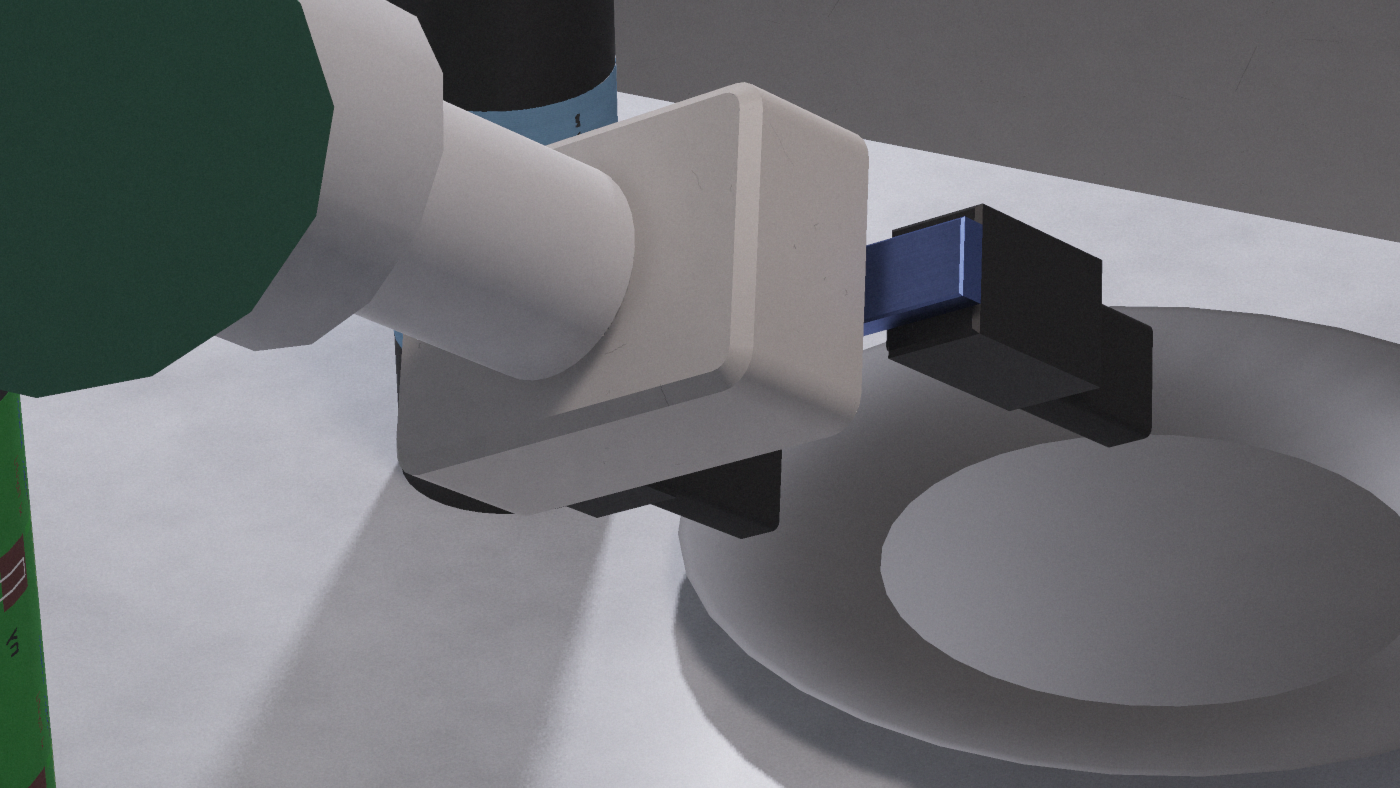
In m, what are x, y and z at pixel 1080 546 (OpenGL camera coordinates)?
(0.097, -0.039, -1.303)

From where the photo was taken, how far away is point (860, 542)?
1.303 meters

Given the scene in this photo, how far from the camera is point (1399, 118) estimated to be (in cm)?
324.4

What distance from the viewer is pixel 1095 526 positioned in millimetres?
1312

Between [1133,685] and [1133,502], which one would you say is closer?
[1133,685]

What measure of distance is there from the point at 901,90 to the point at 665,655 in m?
2.050

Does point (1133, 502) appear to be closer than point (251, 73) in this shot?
No

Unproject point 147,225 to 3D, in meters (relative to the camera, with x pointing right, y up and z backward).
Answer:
(-0.089, 0.027, -0.821)

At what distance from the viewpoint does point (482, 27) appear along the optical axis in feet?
4.156

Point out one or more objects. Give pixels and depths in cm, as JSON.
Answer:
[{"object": "plate", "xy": [1099, 561], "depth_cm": 129.6}]

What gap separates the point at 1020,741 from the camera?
120.1 cm

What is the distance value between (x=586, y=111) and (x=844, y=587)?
0.446ft

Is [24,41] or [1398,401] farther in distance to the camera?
[1398,401]

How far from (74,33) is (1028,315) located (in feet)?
0.692

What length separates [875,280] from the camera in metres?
0.936

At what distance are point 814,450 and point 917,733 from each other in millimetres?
148

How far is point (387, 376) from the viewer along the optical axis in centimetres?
140.1

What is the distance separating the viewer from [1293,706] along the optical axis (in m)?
1.224
